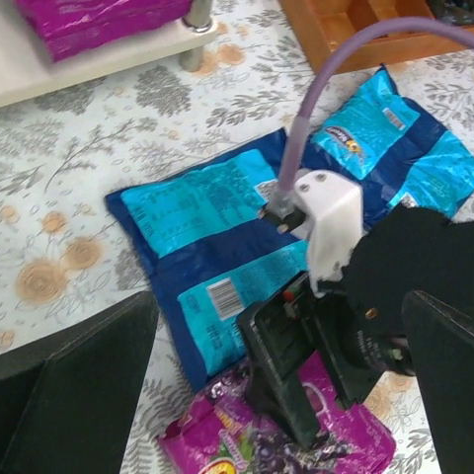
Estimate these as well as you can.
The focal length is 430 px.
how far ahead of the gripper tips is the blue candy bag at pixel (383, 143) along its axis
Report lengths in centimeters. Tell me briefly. Approx. 29.5 centimetres.
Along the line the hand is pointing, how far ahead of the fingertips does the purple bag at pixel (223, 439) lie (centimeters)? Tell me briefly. 0.7 centimetres forward.
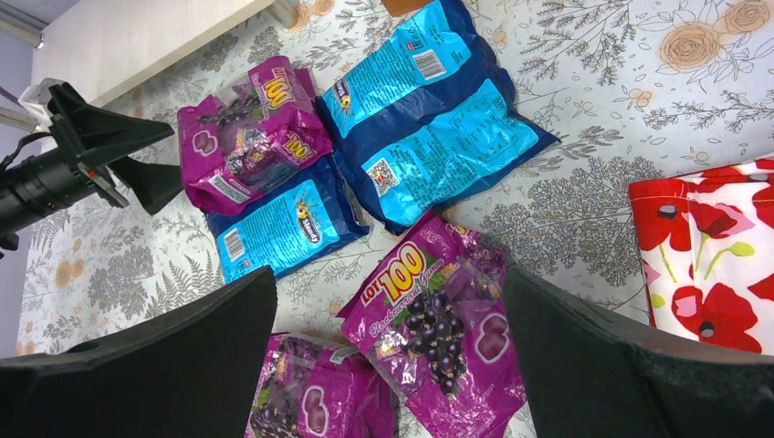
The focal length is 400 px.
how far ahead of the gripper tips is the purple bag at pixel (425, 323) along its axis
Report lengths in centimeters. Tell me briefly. Approx. 5.7 centimetres.
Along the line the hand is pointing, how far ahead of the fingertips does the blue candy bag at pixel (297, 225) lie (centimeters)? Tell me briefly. 17.8 centimetres forward.
